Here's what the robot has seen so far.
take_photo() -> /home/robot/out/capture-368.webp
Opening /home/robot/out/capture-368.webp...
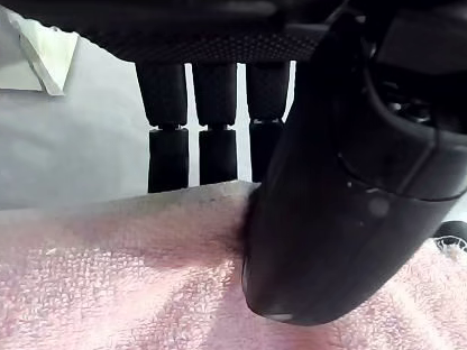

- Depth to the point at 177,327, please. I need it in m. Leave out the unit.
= 0.088
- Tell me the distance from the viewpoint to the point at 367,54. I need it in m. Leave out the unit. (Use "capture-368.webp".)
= 0.051
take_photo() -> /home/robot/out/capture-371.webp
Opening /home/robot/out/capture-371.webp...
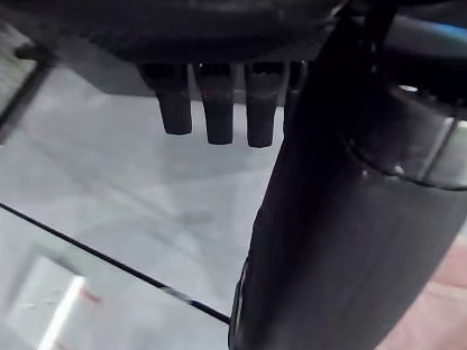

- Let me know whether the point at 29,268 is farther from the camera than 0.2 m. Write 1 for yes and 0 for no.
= 1
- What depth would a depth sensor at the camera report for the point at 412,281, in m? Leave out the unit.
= 0.061
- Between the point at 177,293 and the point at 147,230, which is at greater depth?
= point at 147,230
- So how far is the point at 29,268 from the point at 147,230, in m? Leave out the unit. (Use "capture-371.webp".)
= 0.185
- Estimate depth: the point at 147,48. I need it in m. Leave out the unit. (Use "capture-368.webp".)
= 0.072
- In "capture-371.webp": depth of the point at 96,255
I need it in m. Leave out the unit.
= 0.425
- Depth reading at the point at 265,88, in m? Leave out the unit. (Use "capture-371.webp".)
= 0.118
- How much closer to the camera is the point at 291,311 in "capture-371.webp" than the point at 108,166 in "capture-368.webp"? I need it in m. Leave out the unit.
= 0.151
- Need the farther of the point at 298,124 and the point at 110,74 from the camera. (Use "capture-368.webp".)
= point at 110,74
